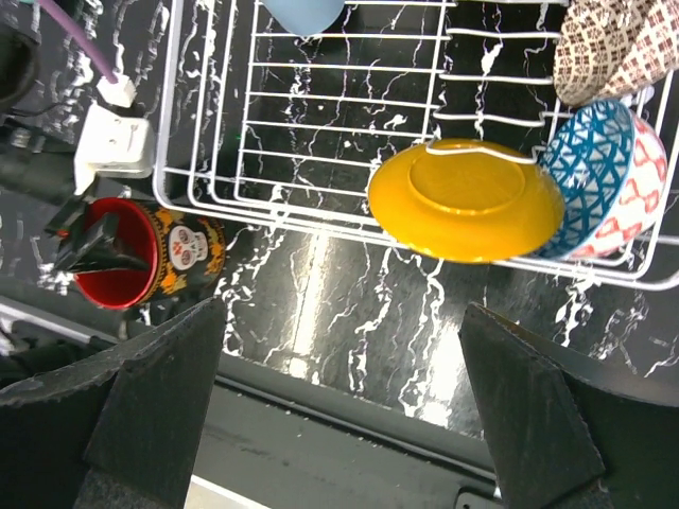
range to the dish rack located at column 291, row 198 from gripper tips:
12.4 inches.
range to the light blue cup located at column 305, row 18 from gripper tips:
13.4 inches.
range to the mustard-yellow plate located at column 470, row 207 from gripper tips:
7.1 inches.
